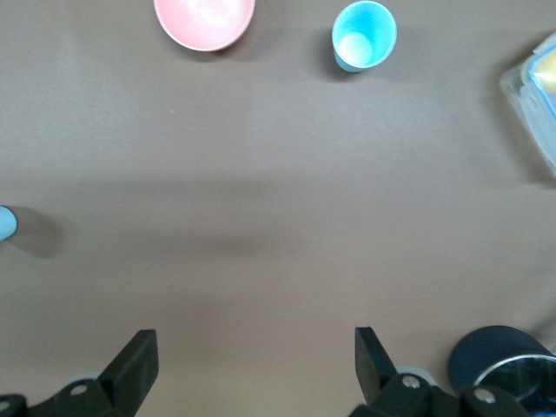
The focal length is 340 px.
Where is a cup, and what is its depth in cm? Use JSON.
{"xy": [9, 221], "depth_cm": 56.0}
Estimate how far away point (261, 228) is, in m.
0.557
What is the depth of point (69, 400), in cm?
9.8
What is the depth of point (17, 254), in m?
0.593
